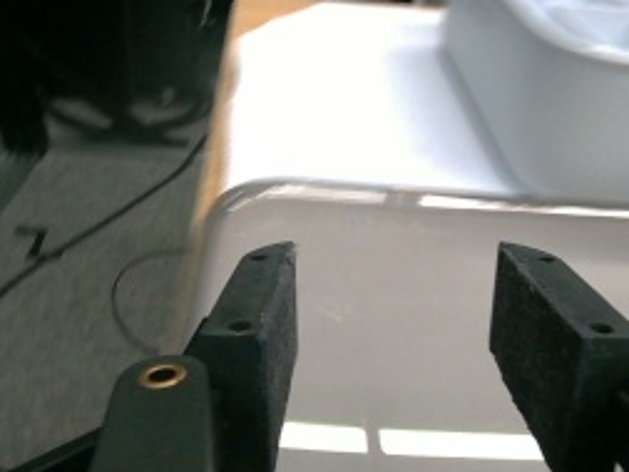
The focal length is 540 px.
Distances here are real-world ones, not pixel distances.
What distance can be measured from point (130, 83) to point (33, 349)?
2.468 feet

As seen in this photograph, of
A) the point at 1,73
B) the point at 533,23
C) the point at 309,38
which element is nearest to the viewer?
the point at 533,23

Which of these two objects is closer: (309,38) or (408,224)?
(408,224)

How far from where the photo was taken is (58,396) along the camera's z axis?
903mm

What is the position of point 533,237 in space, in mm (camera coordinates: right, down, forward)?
(103, 1, 248)

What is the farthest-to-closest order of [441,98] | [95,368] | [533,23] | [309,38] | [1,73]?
[1,73], [95,368], [309,38], [441,98], [533,23]

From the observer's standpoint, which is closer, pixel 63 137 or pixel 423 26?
pixel 423 26

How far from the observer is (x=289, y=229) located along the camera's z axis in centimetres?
24.1

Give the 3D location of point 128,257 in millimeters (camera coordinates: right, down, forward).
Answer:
(-391, 46, 1161)

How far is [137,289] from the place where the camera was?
1094 mm

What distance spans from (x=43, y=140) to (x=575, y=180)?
4.725ft

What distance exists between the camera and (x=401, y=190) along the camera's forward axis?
0.887 feet

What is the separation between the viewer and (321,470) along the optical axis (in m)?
0.157

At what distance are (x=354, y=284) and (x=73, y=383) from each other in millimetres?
854

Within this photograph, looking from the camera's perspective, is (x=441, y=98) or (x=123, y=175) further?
(x=123, y=175)

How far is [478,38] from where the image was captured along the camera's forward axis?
1.041ft

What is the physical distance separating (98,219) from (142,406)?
1.271m

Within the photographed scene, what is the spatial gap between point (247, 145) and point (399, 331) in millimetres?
141

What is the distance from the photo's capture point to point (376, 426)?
16.9cm

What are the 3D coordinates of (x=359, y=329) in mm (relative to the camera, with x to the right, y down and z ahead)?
(17, 35, 199)

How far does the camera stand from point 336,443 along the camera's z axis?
0.538 ft

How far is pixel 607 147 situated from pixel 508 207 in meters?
0.052

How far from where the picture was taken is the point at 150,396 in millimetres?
66
